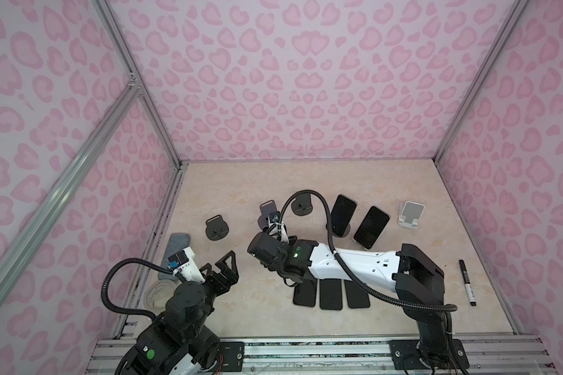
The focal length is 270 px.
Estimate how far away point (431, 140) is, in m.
1.201
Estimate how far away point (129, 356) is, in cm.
50.2
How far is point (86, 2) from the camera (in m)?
0.735
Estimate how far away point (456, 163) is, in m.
1.157
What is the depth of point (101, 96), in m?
0.798
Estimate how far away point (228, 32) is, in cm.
85.7
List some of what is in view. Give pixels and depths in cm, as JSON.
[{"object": "front left round stand", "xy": [216, 229], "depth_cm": 96.1}, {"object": "aluminium base rail", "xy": [284, 355], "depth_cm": 76.1}]
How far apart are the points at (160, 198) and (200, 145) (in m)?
0.275
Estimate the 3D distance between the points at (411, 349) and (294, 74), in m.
0.928
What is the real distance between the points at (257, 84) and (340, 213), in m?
0.546
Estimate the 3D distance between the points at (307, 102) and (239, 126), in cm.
29.9
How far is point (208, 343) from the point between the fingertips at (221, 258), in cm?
19.7
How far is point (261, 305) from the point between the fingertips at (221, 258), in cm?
22.5
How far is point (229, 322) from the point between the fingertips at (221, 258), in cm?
22.5
